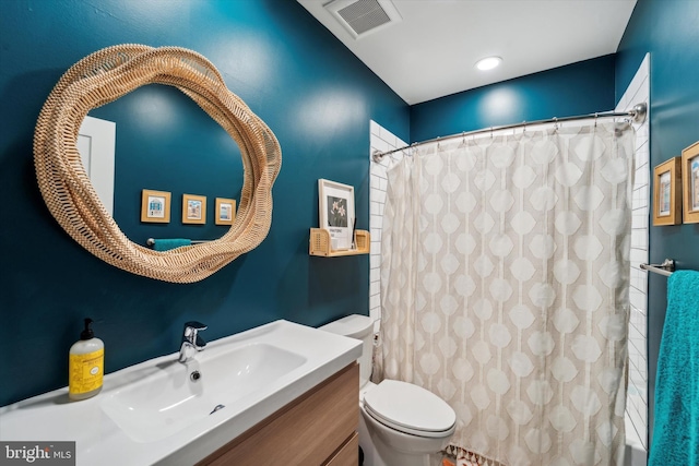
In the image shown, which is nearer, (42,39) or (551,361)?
(42,39)

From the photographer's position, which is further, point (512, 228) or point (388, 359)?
point (388, 359)

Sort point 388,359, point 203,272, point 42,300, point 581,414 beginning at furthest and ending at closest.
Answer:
point 388,359, point 581,414, point 203,272, point 42,300

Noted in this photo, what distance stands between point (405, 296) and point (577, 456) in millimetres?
1055

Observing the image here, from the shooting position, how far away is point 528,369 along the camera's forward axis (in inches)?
55.5

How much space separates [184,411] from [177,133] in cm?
90

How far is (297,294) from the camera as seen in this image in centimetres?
146

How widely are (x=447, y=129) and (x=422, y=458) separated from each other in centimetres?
227

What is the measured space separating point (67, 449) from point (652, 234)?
2.04m

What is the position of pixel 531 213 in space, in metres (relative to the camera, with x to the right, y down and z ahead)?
(0.91, -0.10, 1.42)

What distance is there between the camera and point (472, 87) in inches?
89.4

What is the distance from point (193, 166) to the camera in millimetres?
1039

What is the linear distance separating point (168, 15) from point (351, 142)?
3.59 feet

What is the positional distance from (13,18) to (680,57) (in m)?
2.01

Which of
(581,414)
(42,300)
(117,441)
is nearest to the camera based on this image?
(117,441)

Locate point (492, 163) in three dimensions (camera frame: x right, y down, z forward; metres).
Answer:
(0.76, -0.37, 1.51)

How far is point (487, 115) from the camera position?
2.22 m

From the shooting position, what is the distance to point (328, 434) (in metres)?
0.91

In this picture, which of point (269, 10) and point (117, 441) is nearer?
point (117, 441)

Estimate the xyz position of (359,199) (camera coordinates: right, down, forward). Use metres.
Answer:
(0.07, -0.23, 1.97)

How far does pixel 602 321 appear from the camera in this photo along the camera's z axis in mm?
1277

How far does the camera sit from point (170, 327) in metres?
0.97

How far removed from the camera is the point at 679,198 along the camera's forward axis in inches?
37.4
